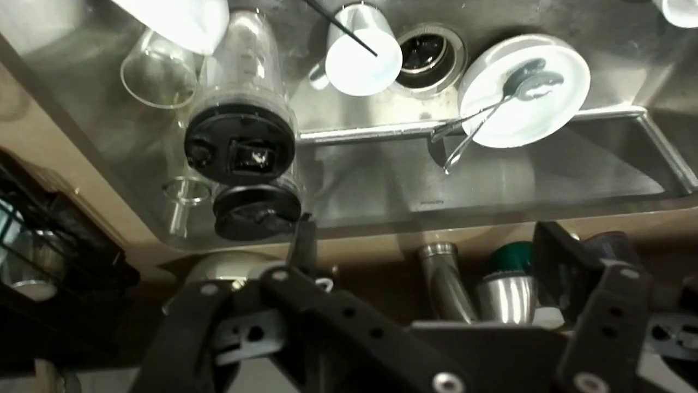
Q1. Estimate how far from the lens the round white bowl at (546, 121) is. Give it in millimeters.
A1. ~567mm

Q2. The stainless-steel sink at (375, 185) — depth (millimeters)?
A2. ~597mm

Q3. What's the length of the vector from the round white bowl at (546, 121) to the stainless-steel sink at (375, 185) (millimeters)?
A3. ~257mm

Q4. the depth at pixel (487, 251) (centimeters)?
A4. ~59cm

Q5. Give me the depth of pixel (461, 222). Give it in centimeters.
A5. ~56cm

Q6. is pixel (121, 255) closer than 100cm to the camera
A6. yes

